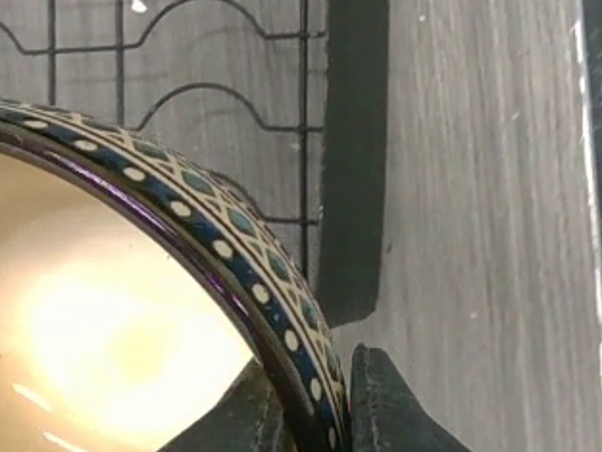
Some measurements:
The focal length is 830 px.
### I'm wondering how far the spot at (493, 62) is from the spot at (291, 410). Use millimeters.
232 millimeters

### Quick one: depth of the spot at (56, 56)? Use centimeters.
37.7 centimeters

